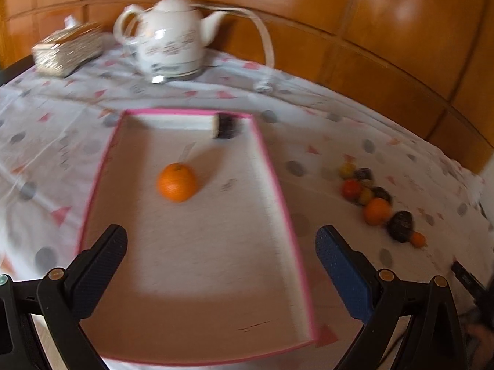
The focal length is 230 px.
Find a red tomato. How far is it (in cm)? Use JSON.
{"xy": [352, 188], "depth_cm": 27.4}
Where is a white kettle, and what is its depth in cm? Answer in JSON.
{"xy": [170, 40], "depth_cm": 37.6}
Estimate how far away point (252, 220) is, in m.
0.231
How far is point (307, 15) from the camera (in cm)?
40.1
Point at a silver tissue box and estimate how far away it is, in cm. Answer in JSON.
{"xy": [58, 55], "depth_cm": 37.7}
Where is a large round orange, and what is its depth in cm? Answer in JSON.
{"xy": [176, 181], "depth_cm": 21.6}
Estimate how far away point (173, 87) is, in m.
0.411
